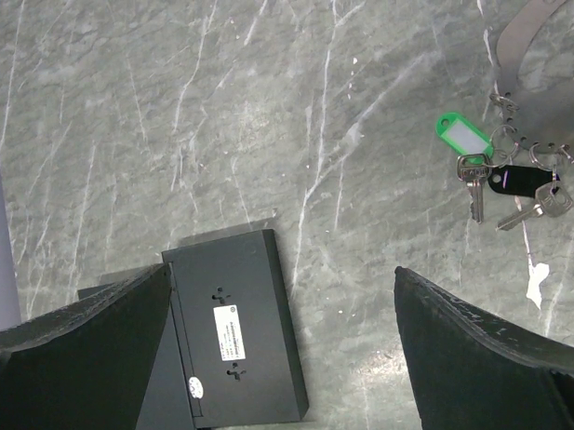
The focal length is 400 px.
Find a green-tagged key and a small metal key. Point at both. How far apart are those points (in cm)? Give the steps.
Green-tagged key: pixel (461, 135), depth ~ 31.1 cm
Small metal key: pixel (552, 204), depth ~ 29.4 cm
Offset in the image plane ~ 8.1 cm
Depth offset = 31.1 - 29.4 = 1.7 cm
Straight-line distance = sqrt(offset in the image plane**2 + depth offset**2) = sqrt(8.1**2 + 1.7**2) = 8.3 cm
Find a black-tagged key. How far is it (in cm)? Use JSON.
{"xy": [513, 181], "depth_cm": 29.9}
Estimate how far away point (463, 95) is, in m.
0.310
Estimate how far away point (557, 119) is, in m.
0.293
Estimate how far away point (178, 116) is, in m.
0.380
